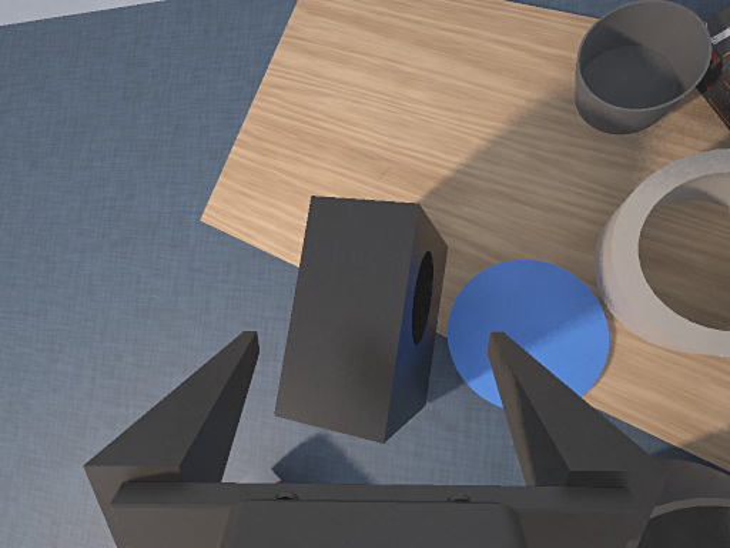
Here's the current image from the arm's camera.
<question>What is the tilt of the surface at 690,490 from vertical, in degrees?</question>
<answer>Approx. 0 degrees</answer>
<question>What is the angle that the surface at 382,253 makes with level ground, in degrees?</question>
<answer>Approx. 0 degrees</answer>
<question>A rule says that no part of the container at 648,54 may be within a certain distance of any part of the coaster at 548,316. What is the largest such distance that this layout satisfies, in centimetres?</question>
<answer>Approx. 8.8 cm</answer>
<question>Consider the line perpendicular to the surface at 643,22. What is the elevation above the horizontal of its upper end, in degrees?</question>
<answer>Approx. 6 degrees</answer>
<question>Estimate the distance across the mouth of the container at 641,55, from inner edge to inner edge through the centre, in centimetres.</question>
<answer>Approx. 6.1 cm</answer>
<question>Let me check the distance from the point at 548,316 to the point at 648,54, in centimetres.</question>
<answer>Approx. 16.9 cm</answer>
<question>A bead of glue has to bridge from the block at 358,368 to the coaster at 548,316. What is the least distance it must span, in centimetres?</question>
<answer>Approx. 0.7 cm</answer>
